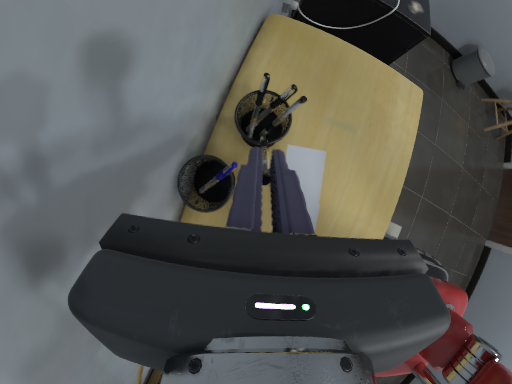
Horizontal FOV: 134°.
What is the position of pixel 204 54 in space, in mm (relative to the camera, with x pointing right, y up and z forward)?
(-64, 171, 230)

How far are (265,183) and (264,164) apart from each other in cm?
2.8

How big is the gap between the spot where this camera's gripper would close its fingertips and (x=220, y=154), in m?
0.231

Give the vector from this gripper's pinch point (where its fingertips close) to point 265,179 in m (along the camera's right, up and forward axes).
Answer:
(-0.001, -0.019, -0.018)

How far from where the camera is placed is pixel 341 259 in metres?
0.071

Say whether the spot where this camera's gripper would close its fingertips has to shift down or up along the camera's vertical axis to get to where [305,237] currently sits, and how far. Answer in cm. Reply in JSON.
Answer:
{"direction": "down", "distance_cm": 4.7}

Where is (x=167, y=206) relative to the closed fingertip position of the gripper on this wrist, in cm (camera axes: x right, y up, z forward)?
(-15.5, -5.4, 13.3)

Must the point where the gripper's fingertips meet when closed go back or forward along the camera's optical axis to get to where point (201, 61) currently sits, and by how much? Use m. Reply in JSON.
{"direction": "forward", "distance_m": 0.027}

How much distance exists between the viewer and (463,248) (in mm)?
1269

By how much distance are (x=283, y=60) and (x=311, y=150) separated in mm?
203

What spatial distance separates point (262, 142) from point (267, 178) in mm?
108

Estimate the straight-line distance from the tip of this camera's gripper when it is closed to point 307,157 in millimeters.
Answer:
239

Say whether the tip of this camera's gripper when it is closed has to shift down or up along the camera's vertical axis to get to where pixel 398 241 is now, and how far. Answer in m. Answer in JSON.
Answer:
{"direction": "down", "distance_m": 0.052}

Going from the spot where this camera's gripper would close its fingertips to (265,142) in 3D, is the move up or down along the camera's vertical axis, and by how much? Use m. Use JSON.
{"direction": "up", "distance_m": 0.034}

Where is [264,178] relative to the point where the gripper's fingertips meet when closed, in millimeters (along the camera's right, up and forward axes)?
(-2, -19, -18)

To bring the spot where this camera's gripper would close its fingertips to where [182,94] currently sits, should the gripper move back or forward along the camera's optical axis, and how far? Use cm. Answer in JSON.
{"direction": "forward", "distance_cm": 2.3}

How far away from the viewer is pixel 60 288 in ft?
0.360

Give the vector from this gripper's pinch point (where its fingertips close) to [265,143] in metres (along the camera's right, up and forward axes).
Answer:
(0.003, 0.032, 0.070)

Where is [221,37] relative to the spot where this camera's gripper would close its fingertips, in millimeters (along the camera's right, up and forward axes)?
(-58, 185, 44)

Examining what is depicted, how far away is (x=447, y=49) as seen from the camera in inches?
42.76
